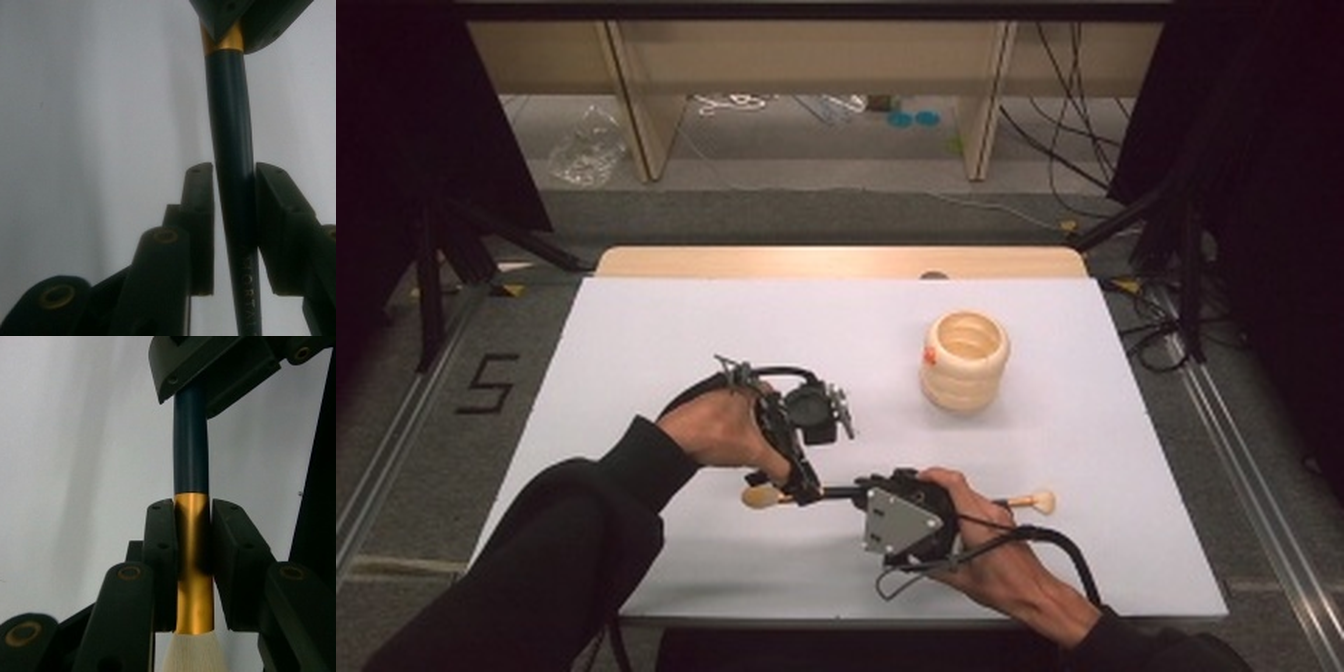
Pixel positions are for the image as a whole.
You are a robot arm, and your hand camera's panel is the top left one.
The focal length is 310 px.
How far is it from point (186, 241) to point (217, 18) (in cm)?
5.4

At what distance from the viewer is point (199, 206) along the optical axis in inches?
3.03

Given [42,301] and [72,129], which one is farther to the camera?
[72,129]

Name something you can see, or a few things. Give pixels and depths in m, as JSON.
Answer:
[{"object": "dark blue handle", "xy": [233, 140], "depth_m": 0.083}]

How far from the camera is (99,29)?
0.182 meters

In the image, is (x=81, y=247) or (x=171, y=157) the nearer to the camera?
(x=81, y=247)

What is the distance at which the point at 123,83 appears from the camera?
0.592 feet

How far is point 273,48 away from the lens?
0.941 ft

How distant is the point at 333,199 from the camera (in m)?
0.277

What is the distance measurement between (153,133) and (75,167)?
0.167 feet

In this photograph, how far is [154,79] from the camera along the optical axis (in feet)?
0.637

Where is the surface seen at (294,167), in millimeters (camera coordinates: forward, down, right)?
(253, -1, 110)

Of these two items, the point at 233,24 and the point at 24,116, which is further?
the point at 24,116

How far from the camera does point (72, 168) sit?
15.1 centimetres

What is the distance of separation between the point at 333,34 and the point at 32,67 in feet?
1.293

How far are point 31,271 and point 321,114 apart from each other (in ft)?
0.979

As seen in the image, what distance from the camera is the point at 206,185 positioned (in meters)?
0.087

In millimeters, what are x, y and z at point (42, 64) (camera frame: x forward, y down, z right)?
(158, -51, -61)
